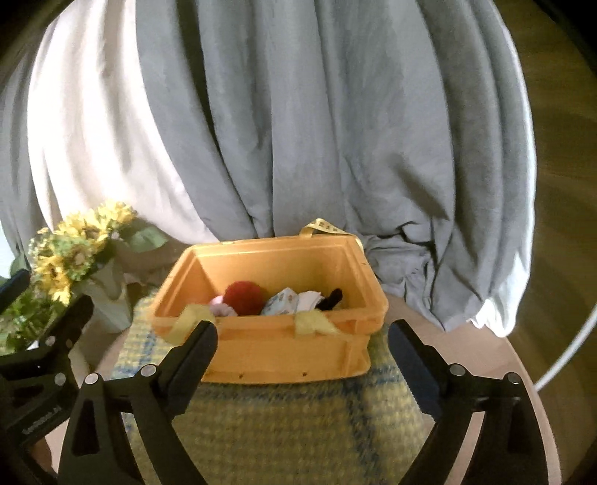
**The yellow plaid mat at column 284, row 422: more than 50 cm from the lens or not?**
No.

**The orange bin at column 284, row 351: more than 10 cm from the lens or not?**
Yes.

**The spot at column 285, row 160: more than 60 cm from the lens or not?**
No.

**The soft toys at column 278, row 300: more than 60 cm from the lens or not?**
No.

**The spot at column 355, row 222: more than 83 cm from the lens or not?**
No.

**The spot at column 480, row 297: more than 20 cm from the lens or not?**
Yes.

